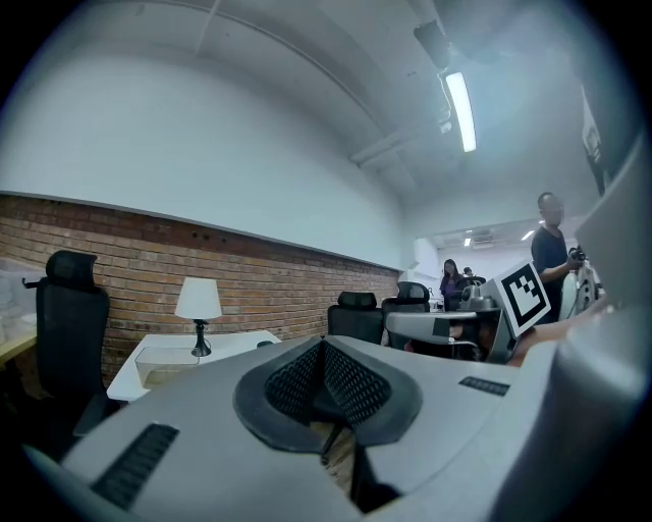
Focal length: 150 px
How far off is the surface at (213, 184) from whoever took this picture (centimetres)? 76.8 centimetres.
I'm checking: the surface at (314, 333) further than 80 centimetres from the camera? Yes.
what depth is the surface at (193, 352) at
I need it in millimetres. 534 millimetres.
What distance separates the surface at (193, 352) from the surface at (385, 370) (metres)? 0.888 metres.
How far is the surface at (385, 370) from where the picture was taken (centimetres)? 6.1 centimetres.
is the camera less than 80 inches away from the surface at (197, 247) Yes.
